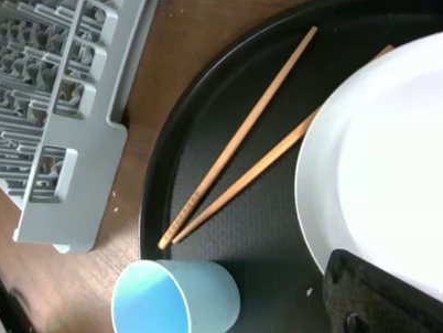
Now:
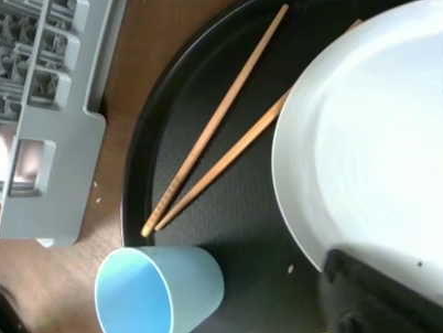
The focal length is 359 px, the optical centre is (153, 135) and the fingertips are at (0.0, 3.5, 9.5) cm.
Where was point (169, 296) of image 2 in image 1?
[187, 310]
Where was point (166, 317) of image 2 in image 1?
[184, 330]
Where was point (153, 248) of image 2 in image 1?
[171, 262]
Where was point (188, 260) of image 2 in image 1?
[206, 276]
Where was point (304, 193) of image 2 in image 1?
[326, 215]
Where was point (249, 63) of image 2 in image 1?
[275, 83]
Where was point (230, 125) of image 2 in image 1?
[254, 142]
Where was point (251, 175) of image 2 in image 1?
[273, 194]
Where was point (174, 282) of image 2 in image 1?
[192, 297]
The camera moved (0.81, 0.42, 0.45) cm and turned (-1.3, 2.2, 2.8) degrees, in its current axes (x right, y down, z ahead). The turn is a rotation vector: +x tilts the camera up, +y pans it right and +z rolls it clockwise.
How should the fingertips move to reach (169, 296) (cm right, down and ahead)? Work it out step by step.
Match in image 1: (187, 310)
Lens distortion: small
Corrected for the turn = (187, 310) rotated by (1.3, -2.2, -2.8) degrees = (181, 298)
Parallax in x = 181 - 169 = 12 px
Pixels from centre = 181 - 153 = 28 px
Depth = (focal length * move right - pixels from centre * move ahead) / parallax = (359 * 0.81 - 28 * 0.45) / 12 = (290.79 - 12.6) / 12 = 278.19 / 12 = 23.2 cm
Right of the camera = (x - centre x) * depth / focal length = (169 - 153) * 23.2 / 359 = 1.0 cm
Down from the camera = (y - centre y) * depth / focal length = (296 - 135) * 23.2 / 359 = 10.4 cm
From the fingertips = (right, down, depth) - fingertips = (1.0, 10.4, 23.2) - (0.0, 3.5, 9.5) = (1.0, 6.9, 13.7) cm
If I closed now, would that point be between the fingertips? no
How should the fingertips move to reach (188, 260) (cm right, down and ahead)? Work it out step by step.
Match in image 1: (206, 276)
Lens distortion: small
Corrected for the turn = (206, 276) rotated by (1.3, -2.2, -2.8) degrees = (198, 264)
Parallax in x = 198 - 188 = 10 px
Pixels from centre = 198 - 153 = 45 px
Depth = (focal length * move right - pixels from centre * move ahead) / parallax = (359 * 0.81 - 45 * 0.45) / 10 = (290.79 - 20.25) / 10 = 270.54 / 10 = 27.1 cm
Right of the camera = (x - centre x) * depth / focal length = (188 - 153) * 27.1 / 359 = 2.6 cm
Down from the camera = (y - centre y) * depth / focal length = (260 - 135) * 27.1 / 359 = 9.4 cm
From the fingertips = (right, down, depth) - fingertips = (2.6, 9.4, 27.1) - (0.0, 3.5, 9.5) = (2.6, 5.9, 17.6) cm
If I closed now, would that point be between the fingertips? no
